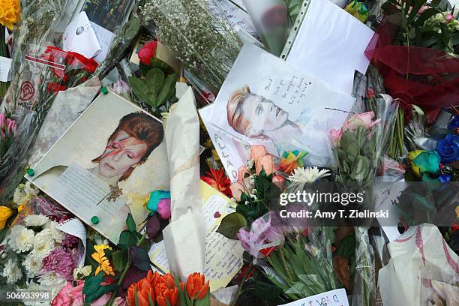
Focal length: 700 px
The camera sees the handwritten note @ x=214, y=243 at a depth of 1.32 m.
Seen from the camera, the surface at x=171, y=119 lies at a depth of 1.40 m.
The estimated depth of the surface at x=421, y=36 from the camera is 1.34 m.
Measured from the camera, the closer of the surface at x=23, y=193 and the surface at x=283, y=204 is the surface at x=283, y=204.
